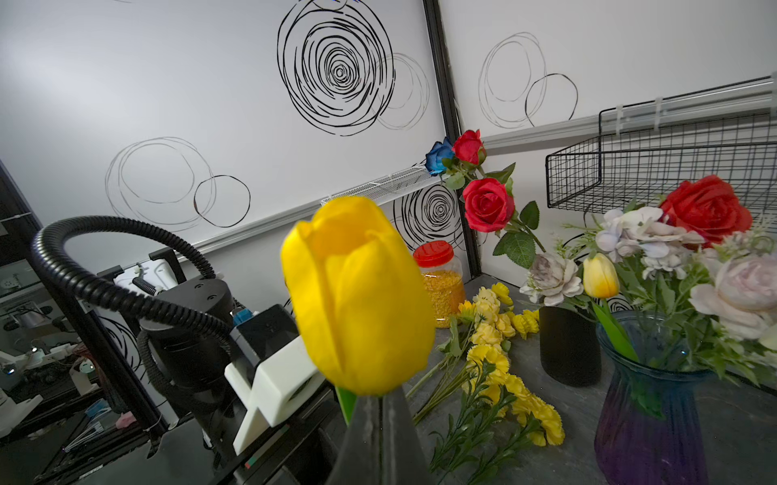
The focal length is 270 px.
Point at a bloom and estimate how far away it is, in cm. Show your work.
Location: (489, 206)
Edges: (486, 178), (492, 231)
Size in pixels = sqrt((492 - 486)^2 + (231 - 178)^2) = 53 px
Actual size ≈ 5.8 cm
Distance = focal length * actual size / size in pixels = 270 * 5.8 / 53 = 29.5 cm
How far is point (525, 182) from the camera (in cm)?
72.2
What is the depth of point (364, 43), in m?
0.731
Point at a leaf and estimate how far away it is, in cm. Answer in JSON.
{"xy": [530, 213], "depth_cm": 38.8}
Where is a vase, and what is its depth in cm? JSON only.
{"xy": [648, 448], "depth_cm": 31.3}
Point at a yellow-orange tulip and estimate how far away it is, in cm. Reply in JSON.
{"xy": [600, 277], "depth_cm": 29.5}
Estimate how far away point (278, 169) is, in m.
0.697
